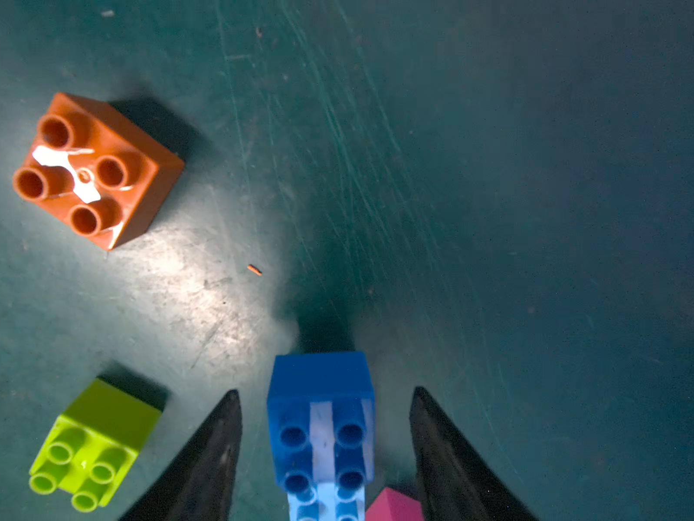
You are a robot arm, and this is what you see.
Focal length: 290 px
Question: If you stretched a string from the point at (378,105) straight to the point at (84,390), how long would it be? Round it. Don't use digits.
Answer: Fifteen centimetres

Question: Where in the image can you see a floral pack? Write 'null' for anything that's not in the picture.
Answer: null

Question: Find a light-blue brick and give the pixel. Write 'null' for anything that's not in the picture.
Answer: (327,500)

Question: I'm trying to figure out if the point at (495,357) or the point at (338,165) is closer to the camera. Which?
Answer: The point at (338,165)

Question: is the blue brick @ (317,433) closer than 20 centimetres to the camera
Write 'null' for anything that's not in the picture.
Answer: Yes

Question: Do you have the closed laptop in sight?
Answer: No

